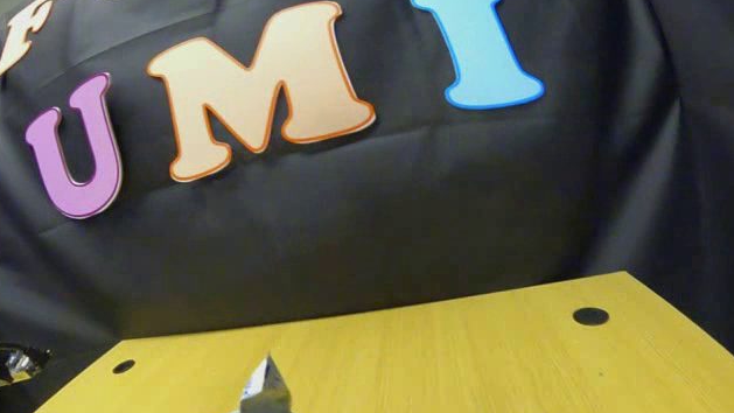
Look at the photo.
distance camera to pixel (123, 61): 59 cm
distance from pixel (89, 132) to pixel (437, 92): 67 cm
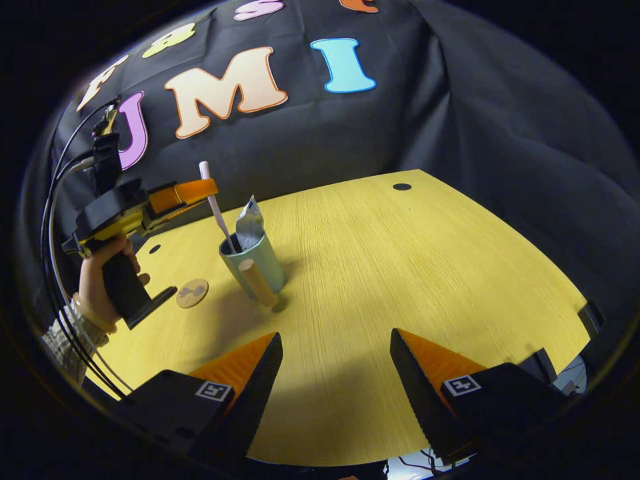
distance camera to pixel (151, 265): 52 cm
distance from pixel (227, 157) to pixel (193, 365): 66 cm
